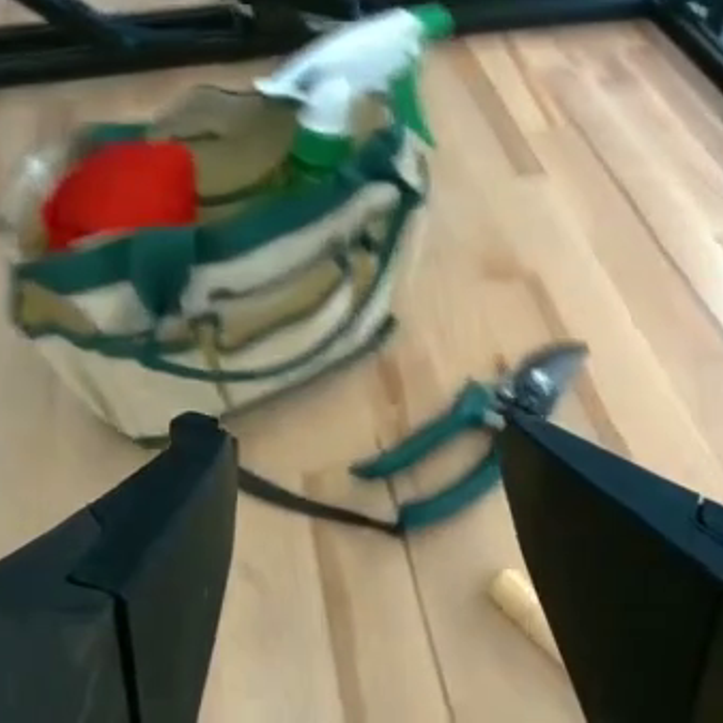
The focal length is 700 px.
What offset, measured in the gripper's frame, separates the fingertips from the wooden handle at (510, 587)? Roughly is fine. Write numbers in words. Right by eight centimetres, down by seventeen centimetres, forward by sixteen centimetres
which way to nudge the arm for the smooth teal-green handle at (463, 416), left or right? Right
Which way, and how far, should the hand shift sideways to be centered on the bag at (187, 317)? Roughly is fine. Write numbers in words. Left by six centimetres
